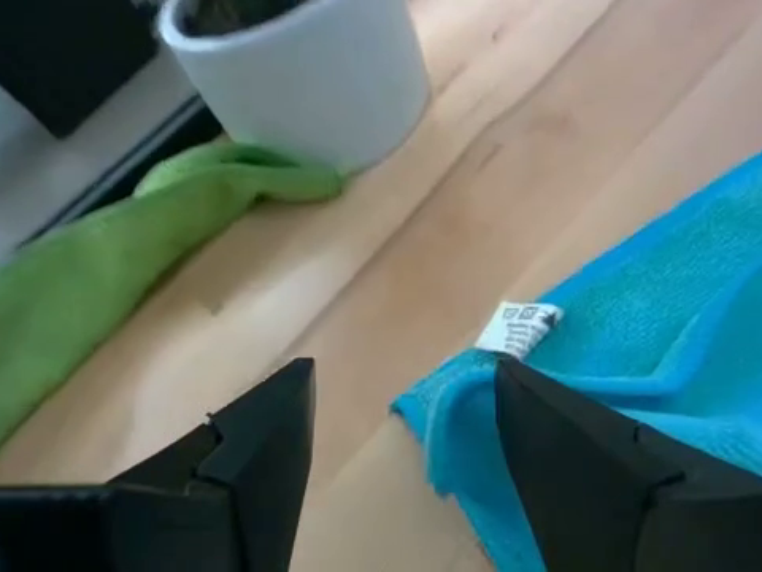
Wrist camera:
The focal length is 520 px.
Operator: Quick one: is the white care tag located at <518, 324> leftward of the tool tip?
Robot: Nope
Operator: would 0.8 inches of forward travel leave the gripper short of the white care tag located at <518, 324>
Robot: Yep
